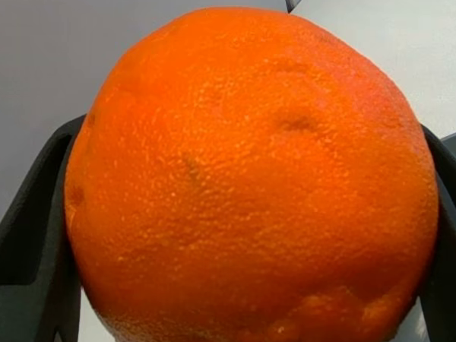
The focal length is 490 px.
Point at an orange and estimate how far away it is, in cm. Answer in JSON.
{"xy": [251, 180], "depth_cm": 7.0}
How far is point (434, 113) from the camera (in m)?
0.201
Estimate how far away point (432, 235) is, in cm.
8.6
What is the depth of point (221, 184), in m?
0.070
